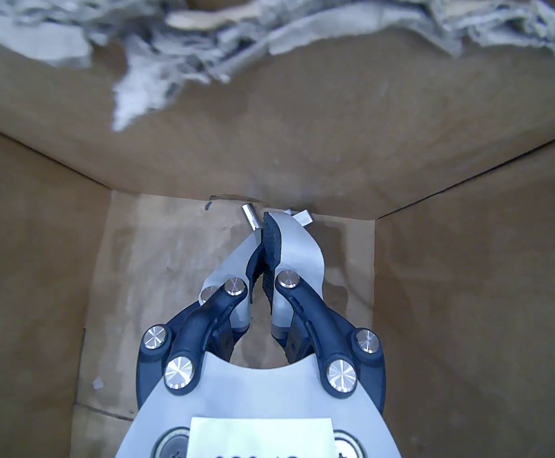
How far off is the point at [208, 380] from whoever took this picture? about 6.4 cm
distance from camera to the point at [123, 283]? about 16.8 cm
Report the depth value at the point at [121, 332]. about 16.3 cm
